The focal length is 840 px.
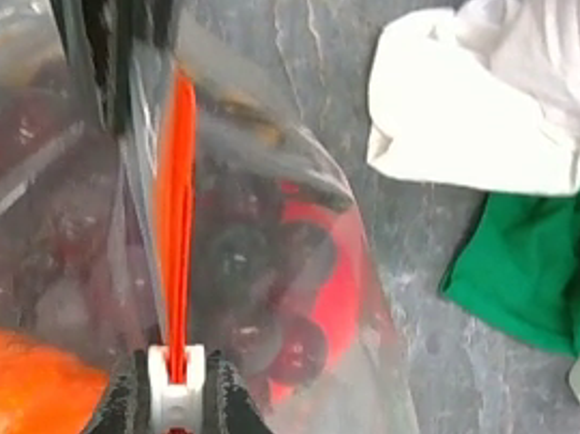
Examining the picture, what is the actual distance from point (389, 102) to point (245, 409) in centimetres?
35.0

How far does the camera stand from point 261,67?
16.61 inches

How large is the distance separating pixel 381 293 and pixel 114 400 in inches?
13.56

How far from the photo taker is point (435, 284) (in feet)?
1.599

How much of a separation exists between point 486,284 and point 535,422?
4.18 inches

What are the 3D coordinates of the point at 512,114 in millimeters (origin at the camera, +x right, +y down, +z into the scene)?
(115, -53, 458)

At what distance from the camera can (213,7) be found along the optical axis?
407 mm

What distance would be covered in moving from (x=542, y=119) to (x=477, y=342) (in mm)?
134

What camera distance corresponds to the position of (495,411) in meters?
0.515

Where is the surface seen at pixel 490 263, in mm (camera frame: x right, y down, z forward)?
(113, 27, 493)

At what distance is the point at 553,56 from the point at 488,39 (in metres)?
0.056

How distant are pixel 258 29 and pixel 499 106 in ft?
0.434

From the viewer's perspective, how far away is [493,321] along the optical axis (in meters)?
0.504

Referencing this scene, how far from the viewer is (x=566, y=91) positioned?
410 mm

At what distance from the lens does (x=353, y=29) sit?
1.489 feet

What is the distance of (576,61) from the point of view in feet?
1.271

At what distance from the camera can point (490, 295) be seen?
498mm

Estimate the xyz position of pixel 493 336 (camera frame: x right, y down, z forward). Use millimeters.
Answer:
(119, 72, 513)
